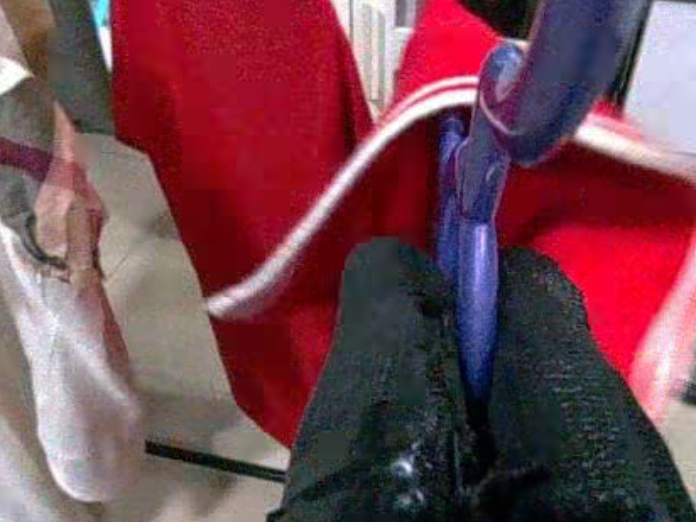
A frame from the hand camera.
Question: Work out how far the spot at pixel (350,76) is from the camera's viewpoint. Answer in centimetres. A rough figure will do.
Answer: Approx. 36 centimetres.

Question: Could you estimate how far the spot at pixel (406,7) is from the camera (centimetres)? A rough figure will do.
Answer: Approx. 103 centimetres.

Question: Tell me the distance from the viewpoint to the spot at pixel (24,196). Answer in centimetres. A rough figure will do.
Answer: Approx. 47 centimetres.

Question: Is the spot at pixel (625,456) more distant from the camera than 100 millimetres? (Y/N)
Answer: N.

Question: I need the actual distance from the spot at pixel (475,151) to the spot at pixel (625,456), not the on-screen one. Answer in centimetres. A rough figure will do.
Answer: Approx. 3 centimetres.

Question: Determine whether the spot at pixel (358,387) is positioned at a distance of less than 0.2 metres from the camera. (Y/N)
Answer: Y.

